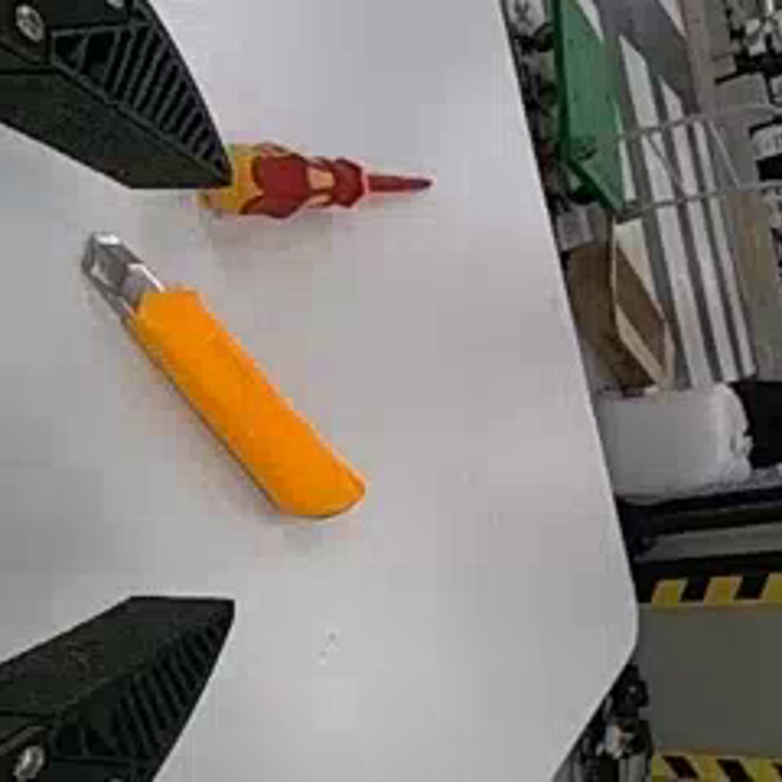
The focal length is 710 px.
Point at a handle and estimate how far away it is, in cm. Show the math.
Position in the image: (307, 480)
Edge pixels: (143, 295), (339, 514)
Size in pixels = √((339 - 143)² + (514 - 295)²) = 294 px
Real size ≈ 11.9 cm
Depth = focal length · real size / size in pixels = 710 · 11.9 / 294 = 28.7 cm
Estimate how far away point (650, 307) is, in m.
3.033
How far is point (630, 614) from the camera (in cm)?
65.0
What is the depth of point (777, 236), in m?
9.039
